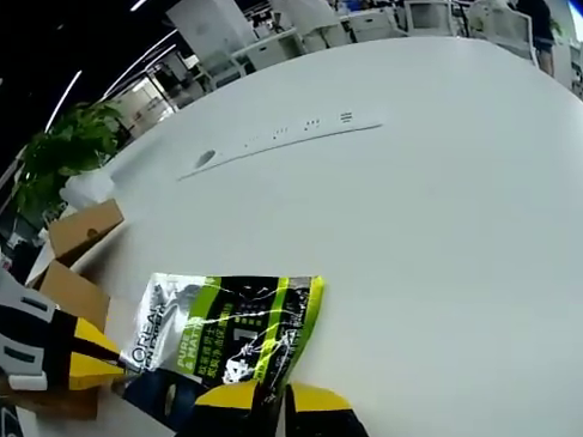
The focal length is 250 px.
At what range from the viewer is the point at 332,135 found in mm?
266

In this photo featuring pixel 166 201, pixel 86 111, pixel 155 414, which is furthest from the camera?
pixel 86 111

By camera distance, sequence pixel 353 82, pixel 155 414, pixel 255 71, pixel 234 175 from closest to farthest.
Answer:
1. pixel 155 414
2. pixel 234 175
3. pixel 353 82
4. pixel 255 71

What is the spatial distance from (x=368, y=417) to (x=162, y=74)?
6539 millimetres

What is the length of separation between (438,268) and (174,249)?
236mm

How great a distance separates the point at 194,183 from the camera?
1.063ft

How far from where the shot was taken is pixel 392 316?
0.391ft

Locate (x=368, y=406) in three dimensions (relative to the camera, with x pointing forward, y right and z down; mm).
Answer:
(91, 39, 86)

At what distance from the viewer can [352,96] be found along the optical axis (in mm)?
326

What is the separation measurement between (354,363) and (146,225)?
1.038ft

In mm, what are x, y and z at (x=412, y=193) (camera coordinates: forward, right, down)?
(170, 88, -21)

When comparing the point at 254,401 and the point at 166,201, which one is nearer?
the point at 254,401

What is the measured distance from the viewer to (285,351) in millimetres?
122

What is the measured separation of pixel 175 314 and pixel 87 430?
0.595 ft

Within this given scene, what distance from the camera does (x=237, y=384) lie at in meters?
0.091

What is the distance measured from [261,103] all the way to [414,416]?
50.2 cm

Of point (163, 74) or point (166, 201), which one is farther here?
point (163, 74)

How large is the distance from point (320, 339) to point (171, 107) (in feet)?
19.035

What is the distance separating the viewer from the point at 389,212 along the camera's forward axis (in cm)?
16.7

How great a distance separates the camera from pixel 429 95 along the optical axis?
26.4 centimetres

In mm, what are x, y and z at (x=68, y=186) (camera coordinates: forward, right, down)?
(466, -566, -119)

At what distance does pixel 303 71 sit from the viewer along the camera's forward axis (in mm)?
535

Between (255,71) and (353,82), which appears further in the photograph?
(255,71)
